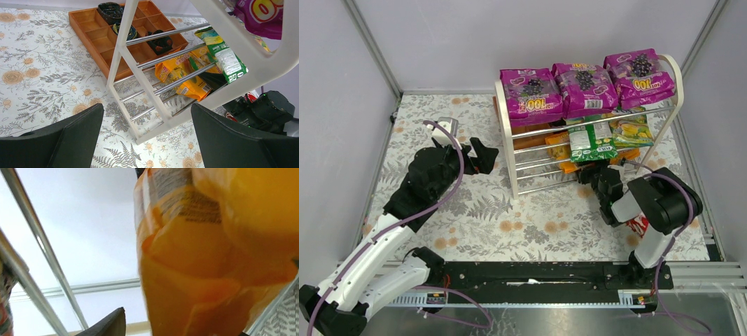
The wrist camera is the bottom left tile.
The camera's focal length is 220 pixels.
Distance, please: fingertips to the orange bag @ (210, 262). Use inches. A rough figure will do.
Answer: 3 inches.
